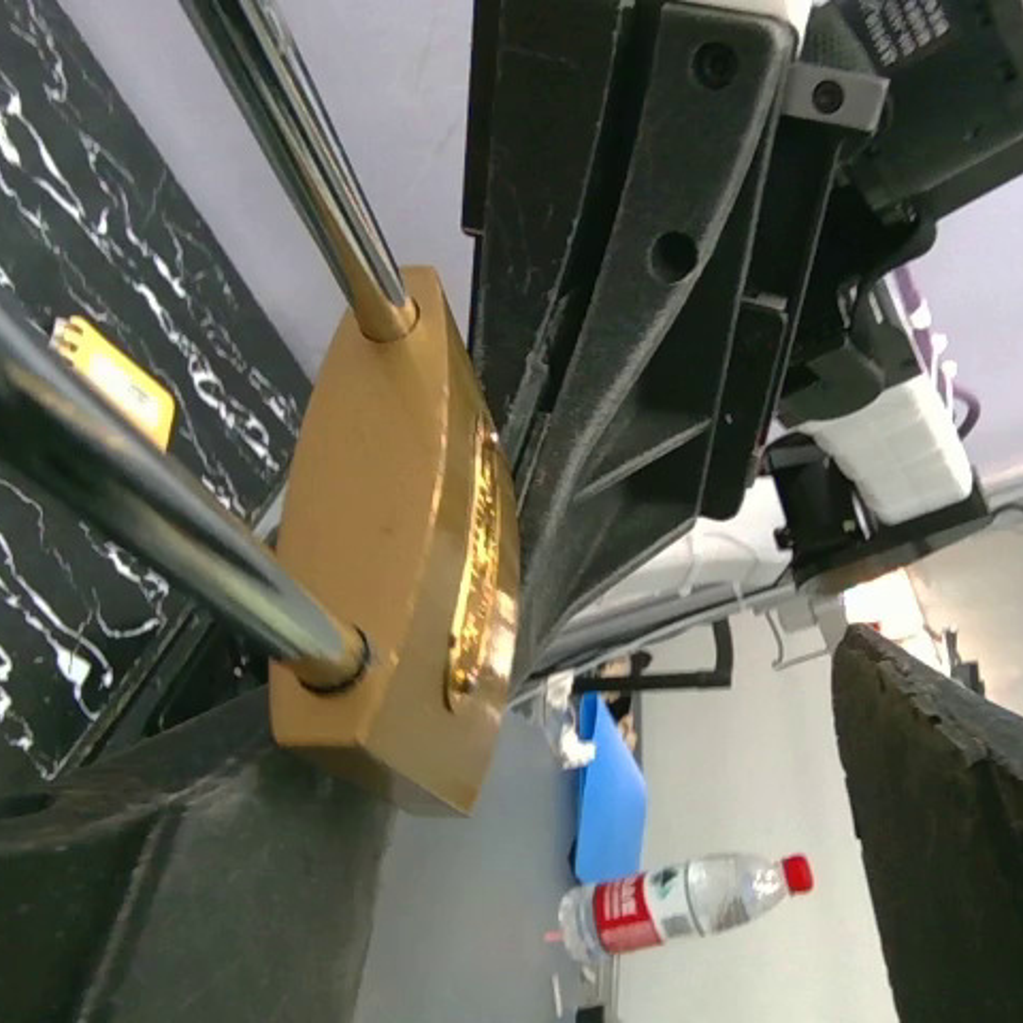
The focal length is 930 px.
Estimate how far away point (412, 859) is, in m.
0.648
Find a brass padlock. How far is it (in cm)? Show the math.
Location: (397, 542)
Edge pixels: (385, 796), (414, 268)
Size in pixels = √((414 − 385)² + (796 − 268)²) = 529 px
True size ≈ 5.8 cm
Distance from the camera = focal length × true size ÷ size in pixels = 930 × 5.8 ÷ 529 = 10.2 cm
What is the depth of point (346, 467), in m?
0.097
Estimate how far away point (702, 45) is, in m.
0.156
